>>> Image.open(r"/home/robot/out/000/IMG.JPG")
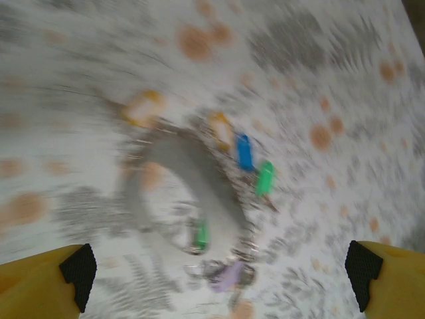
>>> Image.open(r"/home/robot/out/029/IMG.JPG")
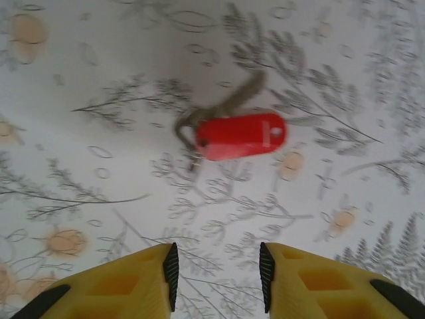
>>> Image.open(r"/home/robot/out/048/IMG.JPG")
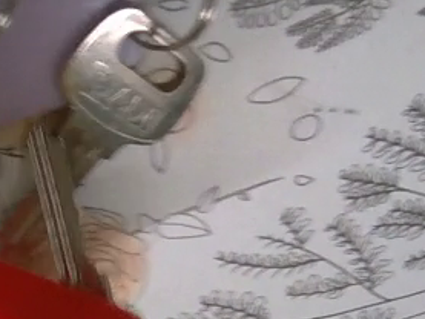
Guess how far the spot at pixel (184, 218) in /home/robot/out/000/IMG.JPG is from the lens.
28.6 cm

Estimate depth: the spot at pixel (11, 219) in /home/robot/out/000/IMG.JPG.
22.7 cm

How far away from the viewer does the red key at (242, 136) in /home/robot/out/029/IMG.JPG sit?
13.1 cm

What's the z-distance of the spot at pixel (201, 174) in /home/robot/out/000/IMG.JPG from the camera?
30.0 cm

